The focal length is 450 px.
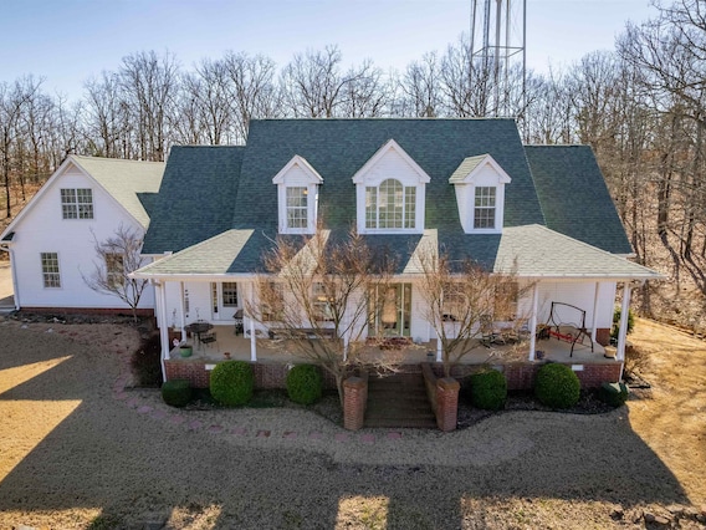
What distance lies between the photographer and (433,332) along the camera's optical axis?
51.2 feet

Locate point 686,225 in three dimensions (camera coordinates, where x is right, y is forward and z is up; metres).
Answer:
(20.26, 27.97, 2.38)

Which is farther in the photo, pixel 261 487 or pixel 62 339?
pixel 62 339

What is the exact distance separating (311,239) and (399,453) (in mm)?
7090

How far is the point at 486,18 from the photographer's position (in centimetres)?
2911

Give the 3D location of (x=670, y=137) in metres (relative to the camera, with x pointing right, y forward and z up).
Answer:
(19.78, 28.66, 7.95)

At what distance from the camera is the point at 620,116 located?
3455 centimetres

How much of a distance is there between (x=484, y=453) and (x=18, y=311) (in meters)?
21.3

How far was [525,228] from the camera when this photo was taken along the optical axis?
16.9m

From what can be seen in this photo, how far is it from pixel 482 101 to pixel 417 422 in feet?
112

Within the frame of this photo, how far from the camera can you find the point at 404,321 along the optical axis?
1576cm

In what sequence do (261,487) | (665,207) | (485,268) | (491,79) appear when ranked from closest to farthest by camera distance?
1. (261,487)
2. (485,268)
3. (665,207)
4. (491,79)

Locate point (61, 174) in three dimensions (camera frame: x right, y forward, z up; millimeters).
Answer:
(-12962, 19326, 4006)

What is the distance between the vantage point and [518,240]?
620 inches

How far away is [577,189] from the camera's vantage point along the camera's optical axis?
19.3m

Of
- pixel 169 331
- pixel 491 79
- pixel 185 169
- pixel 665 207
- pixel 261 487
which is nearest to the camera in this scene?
pixel 261 487

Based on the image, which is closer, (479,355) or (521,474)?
(521,474)

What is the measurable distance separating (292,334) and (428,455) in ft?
15.5

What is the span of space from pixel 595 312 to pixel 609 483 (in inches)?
242

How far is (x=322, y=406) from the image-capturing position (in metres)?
13.2

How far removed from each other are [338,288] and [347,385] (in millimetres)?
2584

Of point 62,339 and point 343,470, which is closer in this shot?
point 343,470

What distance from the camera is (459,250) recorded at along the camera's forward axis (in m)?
15.1
